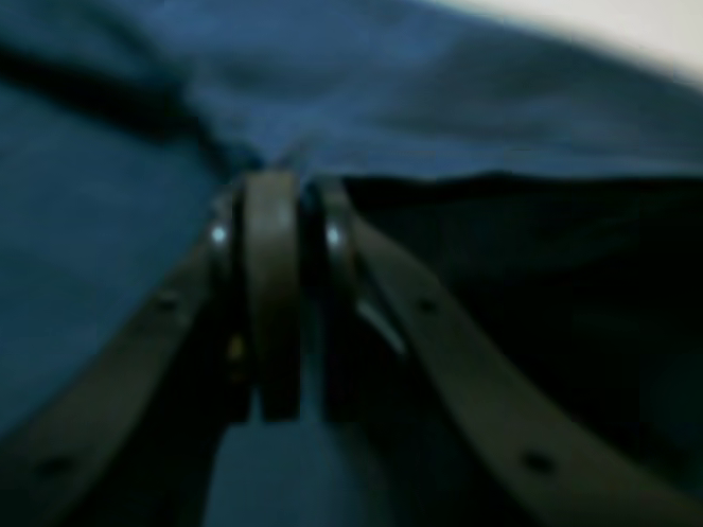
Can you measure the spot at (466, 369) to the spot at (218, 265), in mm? 42
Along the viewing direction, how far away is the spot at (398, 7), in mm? 202
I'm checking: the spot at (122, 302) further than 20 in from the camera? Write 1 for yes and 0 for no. 0
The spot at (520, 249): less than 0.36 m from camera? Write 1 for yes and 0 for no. 1
